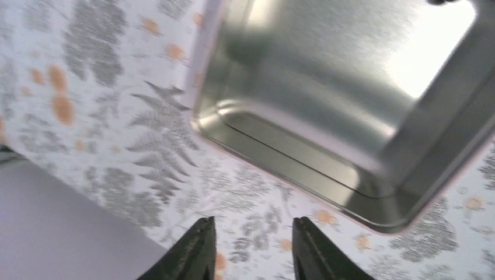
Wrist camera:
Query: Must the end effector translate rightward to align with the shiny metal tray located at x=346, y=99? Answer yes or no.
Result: yes
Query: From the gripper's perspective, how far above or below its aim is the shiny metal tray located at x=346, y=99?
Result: up 0.012 m
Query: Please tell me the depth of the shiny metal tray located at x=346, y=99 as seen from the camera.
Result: roughly 0.213 m
